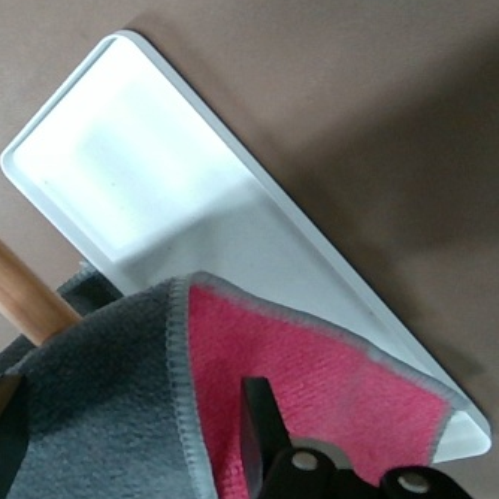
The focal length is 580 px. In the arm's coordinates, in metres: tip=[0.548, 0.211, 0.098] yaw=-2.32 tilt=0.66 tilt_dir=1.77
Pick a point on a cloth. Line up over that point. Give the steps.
Cloth: at (132, 454)
Going straight down, the gripper lands at: (132, 403)
Offset right in the image: about 0.009 m
Offset up in the image: about 0.007 m (measured in the arm's xy plane; from this camera angle, the point appears below the landing spot)
Image right, in the arm's axes = (cos(yaw), sin(yaw)) = (cos(-2.32), sin(-2.32)) = (-0.681, -0.732)
Image up, in the arm's axes = (-sin(yaw), cos(yaw)) = (0.732, -0.681)
Move = offset right * image right + offset up * image up = 0.009 * (-0.681, -0.732) + 0.007 * (0.732, -0.681) = (-0.001, -0.011) m
Target = tip + move = (0.548, 0.211) + (-0.001, -0.011) = (0.547, 0.200) m
Distance to move = sqrt((-0.001)^2 + (-0.011)^2) = 0.011 m
Lined up before moving (within 0.02 m)? 0.011 < 0.02, so yes
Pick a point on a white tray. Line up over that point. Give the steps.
White tray: at (126, 162)
Going straight down, the gripper lands at: (132, 403)
Offset right in the image: about -0.051 m
Offset up in the image: about 0.012 m
Image right, in the arm's axes = (cos(yaw), sin(yaw)) = (cos(-2.32), sin(-2.32)) = (-0.681, -0.732)
Image up, in the arm's axes = (-sin(yaw), cos(yaw)) = (0.732, -0.681)
Move = offset right * image right + offset up * image up = -0.051 * (-0.681, -0.732) + 0.012 * (0.732, -0.681) = (0.044, 0.029) m
Target = tip + move = (0.548, 0.211) + (0.044, 0.029) = (0.592, 0.240) m
Distance to move = sqrt(0.044^2 + 0.029^2) = 0.053 m
Lined up before moving (within 0.02 m)? 0.053 >= 0.02, so no
